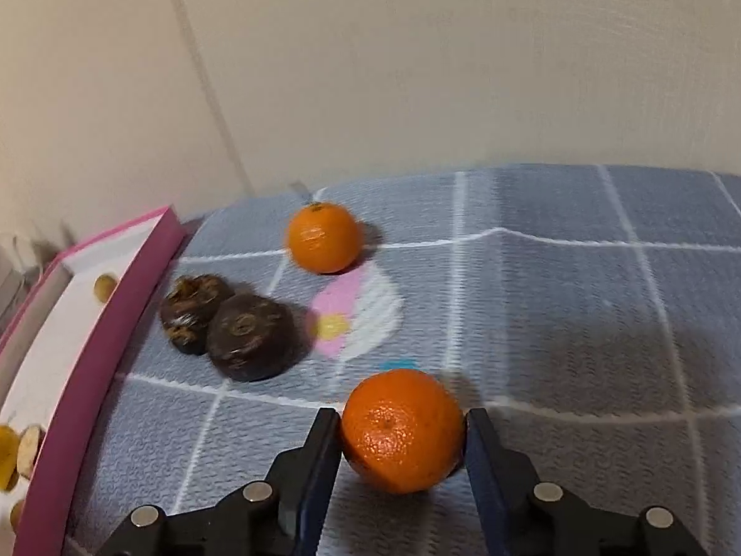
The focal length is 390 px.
The physical width of the orange at <400, 425> comes out to 0.035 meters.
The camera sees the blue checked cloth at a depth of 0.146 meters.
